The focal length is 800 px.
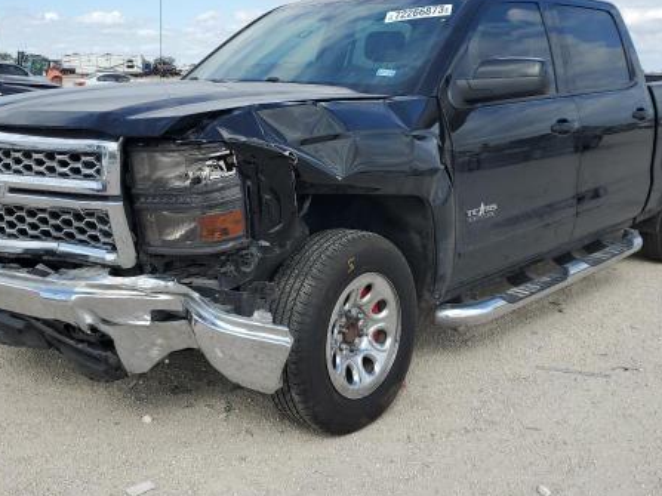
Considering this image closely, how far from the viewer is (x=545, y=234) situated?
14.0 ft

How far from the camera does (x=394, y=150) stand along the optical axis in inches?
126

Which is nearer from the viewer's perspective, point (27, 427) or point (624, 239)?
point (27, 427)

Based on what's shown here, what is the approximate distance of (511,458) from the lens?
311 cm

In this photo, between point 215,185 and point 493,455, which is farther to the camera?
point 493,455

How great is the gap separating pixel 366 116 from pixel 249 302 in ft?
2.98

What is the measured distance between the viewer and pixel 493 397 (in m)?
3.64

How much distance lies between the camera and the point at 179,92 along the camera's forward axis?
3227 millimetres

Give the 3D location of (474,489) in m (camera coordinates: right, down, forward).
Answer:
(0.51, 0.86, 2.89)

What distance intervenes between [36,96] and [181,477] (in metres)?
1.63

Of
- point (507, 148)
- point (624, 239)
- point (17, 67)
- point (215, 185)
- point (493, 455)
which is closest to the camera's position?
point (215, 185)

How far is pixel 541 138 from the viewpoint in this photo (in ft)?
13.2

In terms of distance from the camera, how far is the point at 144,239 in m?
2.72

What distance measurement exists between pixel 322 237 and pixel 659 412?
5.63 ft

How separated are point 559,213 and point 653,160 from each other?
1360 millimetres

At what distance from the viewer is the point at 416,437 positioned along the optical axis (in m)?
3.26

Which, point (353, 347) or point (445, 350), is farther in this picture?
point (445, 350)

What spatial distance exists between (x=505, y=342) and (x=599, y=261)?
897 mm

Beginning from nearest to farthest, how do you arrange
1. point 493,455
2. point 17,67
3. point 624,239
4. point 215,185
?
1. point 215,185
2. point 493,455
3. point 624,239
4. point 17,67

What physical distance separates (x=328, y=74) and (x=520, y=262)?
141cm

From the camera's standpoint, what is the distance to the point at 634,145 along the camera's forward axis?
4.97 m

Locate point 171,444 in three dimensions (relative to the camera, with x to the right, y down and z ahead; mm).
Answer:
(-623, 765, 3153)

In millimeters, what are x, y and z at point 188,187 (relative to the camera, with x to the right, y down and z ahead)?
(-472, -202, 2643)
